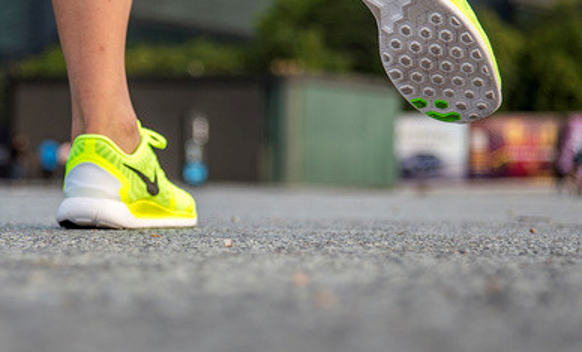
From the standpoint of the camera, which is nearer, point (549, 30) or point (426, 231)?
point (426, 231)

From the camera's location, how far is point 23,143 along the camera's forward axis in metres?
22.5

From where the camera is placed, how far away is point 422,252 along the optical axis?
1737 mm

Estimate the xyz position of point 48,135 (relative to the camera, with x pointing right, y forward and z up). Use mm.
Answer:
(-5741, 23187, 956)

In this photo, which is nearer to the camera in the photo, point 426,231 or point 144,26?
point 426,231

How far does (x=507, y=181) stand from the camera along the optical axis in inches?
1025

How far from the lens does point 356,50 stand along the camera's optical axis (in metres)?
38.0

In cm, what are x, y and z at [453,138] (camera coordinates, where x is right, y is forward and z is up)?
(406, 2498, 94)

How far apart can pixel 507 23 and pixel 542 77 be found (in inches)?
753

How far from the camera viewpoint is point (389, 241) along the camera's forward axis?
207 centimetres

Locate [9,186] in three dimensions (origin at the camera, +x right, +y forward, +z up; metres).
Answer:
(-6.27, 21.79, -0.24)

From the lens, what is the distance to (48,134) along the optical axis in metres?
23.2

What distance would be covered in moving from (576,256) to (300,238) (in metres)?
0.62

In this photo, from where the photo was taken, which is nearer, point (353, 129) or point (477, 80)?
point (477, 80)

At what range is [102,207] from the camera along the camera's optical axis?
2203 millimetres

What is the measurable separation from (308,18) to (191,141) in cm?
1912

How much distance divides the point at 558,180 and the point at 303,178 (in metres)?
5.87

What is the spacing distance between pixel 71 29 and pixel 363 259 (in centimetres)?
105

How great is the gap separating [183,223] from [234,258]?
3.20 ft

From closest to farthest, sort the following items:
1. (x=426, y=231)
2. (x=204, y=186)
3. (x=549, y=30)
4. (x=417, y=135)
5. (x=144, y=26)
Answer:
(x=426, y=231) < (x=204, y=186) < (x=417, y=135) < (x=549, y=30) < (x=144, y=26)

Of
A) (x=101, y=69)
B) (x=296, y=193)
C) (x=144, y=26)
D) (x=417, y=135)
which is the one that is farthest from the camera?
(x=144, y=26)

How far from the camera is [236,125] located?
22.7 metres

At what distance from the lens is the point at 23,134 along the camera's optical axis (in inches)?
916
